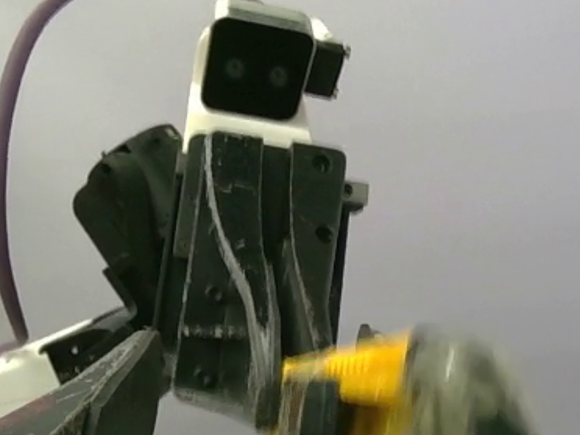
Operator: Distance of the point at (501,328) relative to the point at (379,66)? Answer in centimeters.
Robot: About 35.8 cm.
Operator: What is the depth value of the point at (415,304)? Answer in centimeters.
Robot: Estimated at 75.4 cm.
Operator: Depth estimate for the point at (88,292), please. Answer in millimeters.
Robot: 694 mm, roughly.
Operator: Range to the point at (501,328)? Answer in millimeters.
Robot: 770 mm, roughly.
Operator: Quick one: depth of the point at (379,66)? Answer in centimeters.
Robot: Around 71.2 cm.
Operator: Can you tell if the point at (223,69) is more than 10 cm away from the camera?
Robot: Yes.
